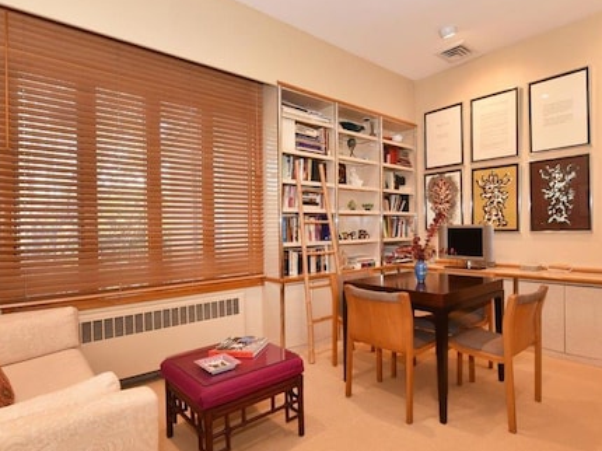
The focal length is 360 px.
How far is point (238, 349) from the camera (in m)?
2.244
